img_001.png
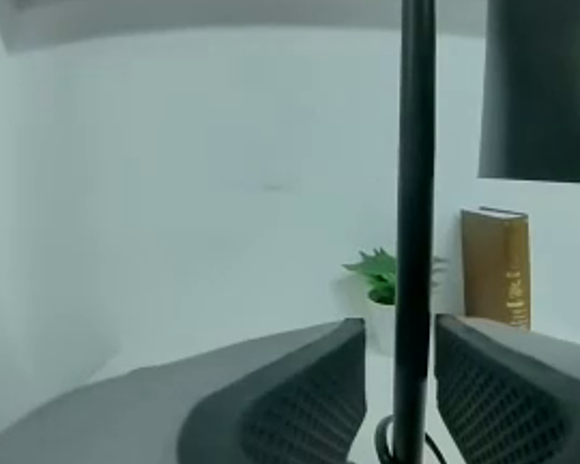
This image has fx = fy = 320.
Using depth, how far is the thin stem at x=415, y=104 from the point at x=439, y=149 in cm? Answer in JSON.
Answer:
{"estimate_cm": 50.0}
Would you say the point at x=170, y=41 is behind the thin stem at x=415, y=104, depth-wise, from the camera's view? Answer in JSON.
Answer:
{"estimate": true}
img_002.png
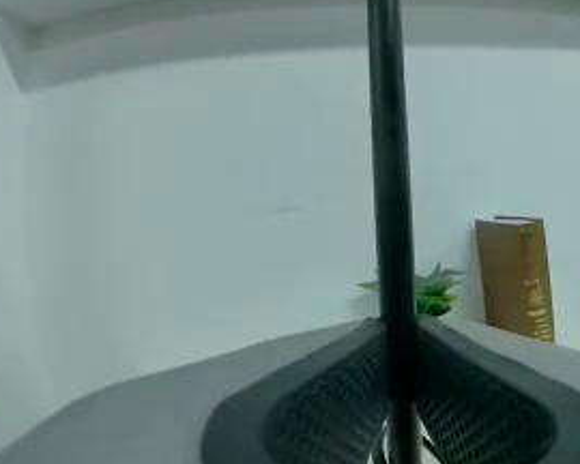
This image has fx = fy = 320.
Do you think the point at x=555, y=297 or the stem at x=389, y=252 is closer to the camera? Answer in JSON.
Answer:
{"estimate": "stem at x=389, y=252"}
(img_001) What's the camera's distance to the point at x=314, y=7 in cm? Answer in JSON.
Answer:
{"estimate_cm": 50.3}
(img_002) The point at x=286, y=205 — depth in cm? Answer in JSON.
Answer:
{"estimate_cm": 56.2}
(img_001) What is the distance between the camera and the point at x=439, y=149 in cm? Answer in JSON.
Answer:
{"estimate_cm": 53.0}
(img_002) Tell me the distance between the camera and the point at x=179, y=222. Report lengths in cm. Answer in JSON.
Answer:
{"estimate_cm": 58.4}
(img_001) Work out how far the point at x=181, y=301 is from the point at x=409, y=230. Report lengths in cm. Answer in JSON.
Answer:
{"estimate_cm": 55.1}
